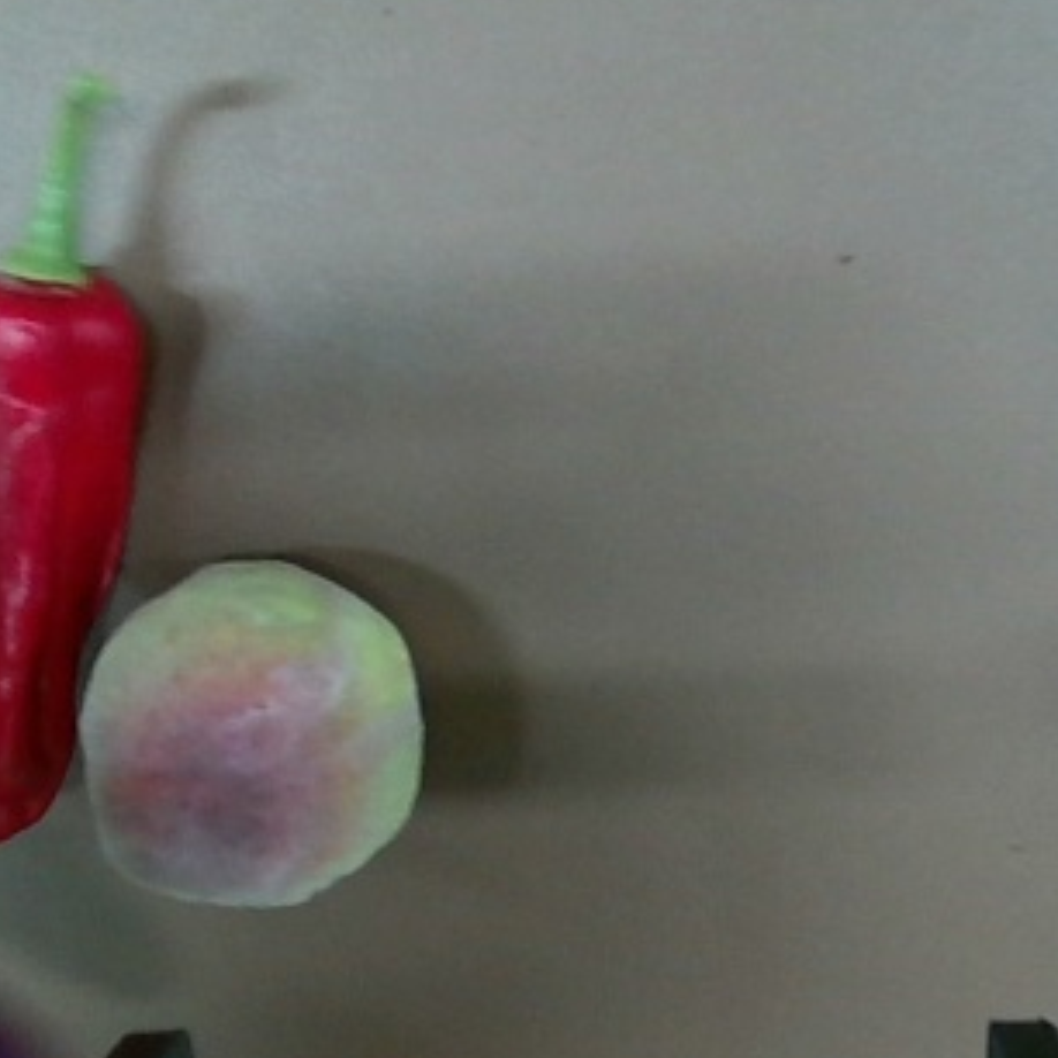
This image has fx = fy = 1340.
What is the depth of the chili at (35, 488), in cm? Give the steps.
Actual size ~ 17.7 cm
Endpoints: (7, 837), (68, 93)
Size in pixels = sqrt((68 - 7)**2 + (837 - 93)**2) = 746 px
Distance = focal length * actual size / size in pixels = 1340 * 17.7 / 746 = 31.8 cm
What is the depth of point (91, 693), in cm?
28.1
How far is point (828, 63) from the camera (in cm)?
27.4
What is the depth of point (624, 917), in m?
0.336
